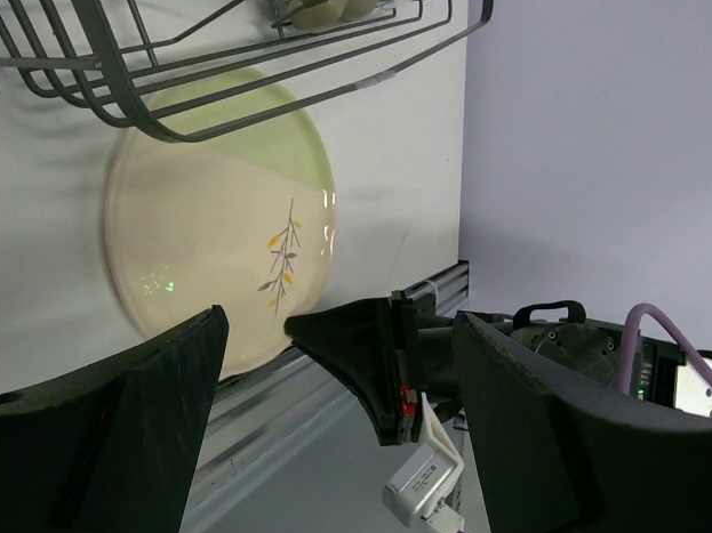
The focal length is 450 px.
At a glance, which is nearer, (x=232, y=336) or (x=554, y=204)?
(x=232, y=336)

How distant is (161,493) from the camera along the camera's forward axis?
102 millimetres

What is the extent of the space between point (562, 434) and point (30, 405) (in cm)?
8.4

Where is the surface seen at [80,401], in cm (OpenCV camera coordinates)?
(-4.6, 2.2, 7.4)

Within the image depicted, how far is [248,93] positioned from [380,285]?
0.927 feet

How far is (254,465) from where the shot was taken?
36.0 centimetres

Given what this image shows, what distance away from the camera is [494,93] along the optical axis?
0.75 metres

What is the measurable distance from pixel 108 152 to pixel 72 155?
19 mm

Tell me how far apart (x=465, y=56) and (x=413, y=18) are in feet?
0.74

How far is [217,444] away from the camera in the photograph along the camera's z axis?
0.32 metres

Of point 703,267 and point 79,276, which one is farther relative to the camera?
point 703,267

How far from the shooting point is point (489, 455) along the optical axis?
0.357ft

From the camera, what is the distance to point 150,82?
0.821 feet

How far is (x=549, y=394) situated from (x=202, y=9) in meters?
0.29

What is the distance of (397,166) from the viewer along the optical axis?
0.54m

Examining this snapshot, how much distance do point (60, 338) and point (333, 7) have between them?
0.25 m

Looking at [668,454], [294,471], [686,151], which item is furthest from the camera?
[686,151]

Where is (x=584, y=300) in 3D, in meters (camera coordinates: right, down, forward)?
(0.383, 0.057, 0.744)

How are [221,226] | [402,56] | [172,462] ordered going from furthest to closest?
[402,56] > [221,226] > [172,462]

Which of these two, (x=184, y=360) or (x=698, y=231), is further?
(x=698, y=231)

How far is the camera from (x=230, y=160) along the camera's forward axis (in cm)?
30.5

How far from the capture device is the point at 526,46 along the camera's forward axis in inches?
28.05

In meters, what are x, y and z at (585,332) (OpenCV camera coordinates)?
(0.136, 0.039, 0.262)
